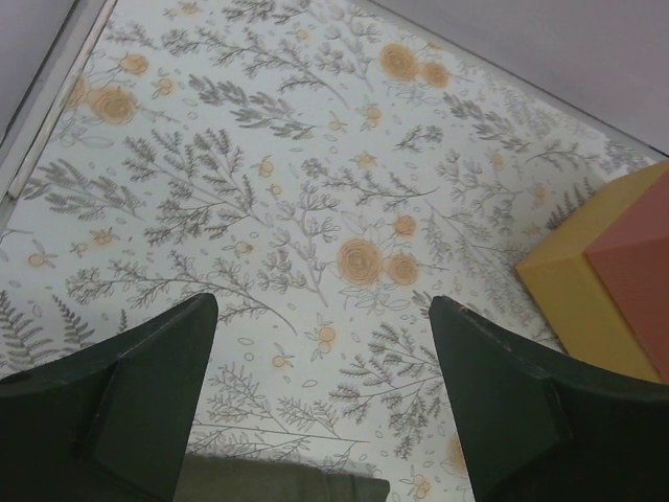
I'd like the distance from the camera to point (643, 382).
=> The z-distance from the camera to point (643, 382) is 7.4 centimeters.
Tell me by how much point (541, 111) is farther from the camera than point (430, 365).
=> Point (541, 111) sits deeper in the scene than point (430, 365), by 9.8 centimeters.
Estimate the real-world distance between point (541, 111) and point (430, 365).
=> The distance separating point (541, 111) and point (430, 365) is roughly 30.5 centimeters.
